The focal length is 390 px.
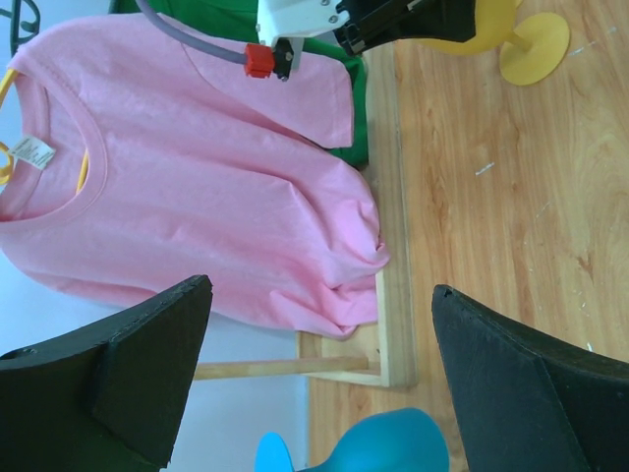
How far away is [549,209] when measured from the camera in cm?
39.0

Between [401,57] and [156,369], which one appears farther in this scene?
[401,57]

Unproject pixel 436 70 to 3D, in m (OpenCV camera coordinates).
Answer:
(0.165, -0.241, 0.543)

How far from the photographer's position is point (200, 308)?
0.137 m

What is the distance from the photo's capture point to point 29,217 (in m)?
0.453

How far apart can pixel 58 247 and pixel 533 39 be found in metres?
0.620

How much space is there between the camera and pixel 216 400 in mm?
667

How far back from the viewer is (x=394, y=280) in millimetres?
521

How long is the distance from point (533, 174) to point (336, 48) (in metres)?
0.336

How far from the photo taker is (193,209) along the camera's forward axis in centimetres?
50.4

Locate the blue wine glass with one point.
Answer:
(385, 445)

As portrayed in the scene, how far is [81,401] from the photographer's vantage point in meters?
0.071

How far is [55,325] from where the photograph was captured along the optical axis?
0.566 m

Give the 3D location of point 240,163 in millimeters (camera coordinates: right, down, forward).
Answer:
(-98, -93, 470)

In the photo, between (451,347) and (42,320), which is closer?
(451,347)

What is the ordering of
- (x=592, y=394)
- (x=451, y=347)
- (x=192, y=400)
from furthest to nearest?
1. (x=192, y=400)
2. (x=451, y=347)
3. (x=592, y=394)

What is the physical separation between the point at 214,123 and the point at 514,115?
0.339 metres

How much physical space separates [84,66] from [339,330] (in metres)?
0.474
